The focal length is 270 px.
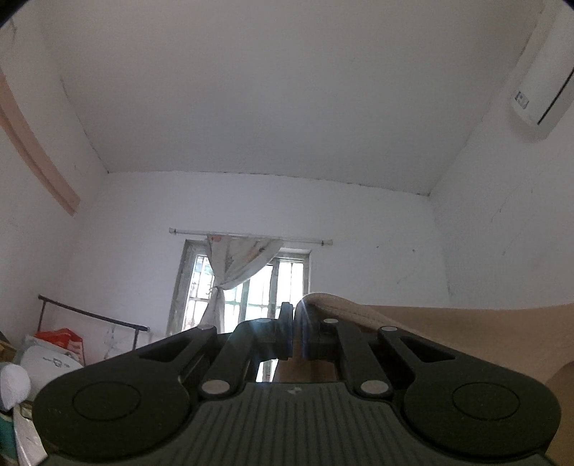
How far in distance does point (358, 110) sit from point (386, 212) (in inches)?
33.80

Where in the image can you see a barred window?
(248, 290)

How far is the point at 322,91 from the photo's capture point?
1.509 meters

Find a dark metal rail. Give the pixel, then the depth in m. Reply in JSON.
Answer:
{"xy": [94, 314], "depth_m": 1.346}

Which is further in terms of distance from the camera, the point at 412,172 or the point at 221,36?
the point at 412,172

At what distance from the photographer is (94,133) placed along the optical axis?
1.716 m

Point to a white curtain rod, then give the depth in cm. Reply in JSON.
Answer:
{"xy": [251, 237], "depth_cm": 187.5}

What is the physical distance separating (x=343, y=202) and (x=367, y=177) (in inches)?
12.30

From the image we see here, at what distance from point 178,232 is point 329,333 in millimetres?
1969

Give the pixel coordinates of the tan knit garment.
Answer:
(448, 333)

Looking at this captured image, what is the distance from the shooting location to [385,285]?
177.6 cm

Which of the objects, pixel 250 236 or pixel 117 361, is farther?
pixel 250 236

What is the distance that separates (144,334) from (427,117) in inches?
94.65

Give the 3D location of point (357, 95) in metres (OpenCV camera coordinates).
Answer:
(0.401, -0.943, 1.510)

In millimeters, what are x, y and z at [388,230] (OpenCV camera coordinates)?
(731, -94, 2008)

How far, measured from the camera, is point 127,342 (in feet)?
4.602

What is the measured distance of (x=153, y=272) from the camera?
1.706 m

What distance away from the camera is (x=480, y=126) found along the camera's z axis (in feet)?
4.924

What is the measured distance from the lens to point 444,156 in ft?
6.099

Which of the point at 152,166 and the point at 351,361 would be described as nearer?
the point at 351,361

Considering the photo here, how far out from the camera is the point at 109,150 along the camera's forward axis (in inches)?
74.86

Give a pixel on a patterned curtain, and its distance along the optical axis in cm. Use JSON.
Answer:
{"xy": [233, 265], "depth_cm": 174.3}
